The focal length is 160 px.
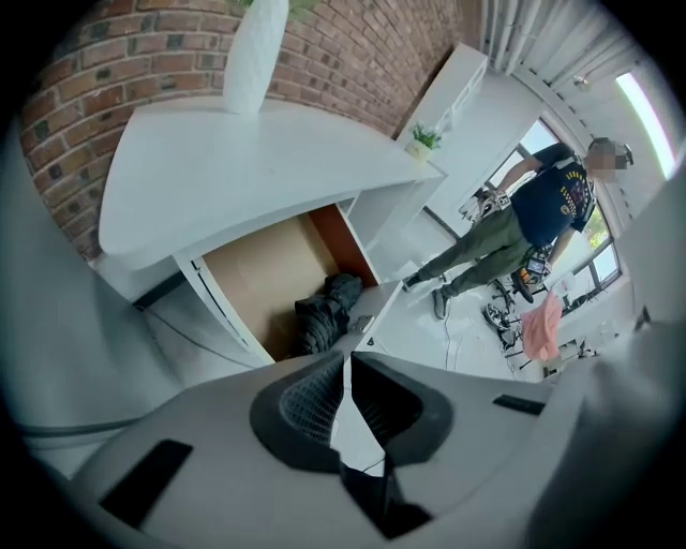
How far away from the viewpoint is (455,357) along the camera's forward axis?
3.520 feet

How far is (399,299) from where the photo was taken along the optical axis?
1.15m

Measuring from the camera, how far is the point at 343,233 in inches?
14.90

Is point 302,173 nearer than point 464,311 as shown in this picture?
Yes

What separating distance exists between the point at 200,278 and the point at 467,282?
133.7 cm

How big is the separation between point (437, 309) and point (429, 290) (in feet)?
0.70

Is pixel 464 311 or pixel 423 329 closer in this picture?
pixel 423 329

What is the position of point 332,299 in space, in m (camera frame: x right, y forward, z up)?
(-0.023, 0.301, -0.049)

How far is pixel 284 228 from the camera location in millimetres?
359

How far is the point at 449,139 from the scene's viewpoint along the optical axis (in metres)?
1.70

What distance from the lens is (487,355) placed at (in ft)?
4.04

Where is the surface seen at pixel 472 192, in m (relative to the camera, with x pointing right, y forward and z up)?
(1.960, 1.961, 1.252)

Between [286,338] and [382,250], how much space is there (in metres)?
1.21

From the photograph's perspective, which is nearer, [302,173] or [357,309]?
[302,173]

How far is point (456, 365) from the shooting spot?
1.04m

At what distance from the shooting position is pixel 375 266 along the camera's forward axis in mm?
1238

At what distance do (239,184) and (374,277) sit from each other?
342mm
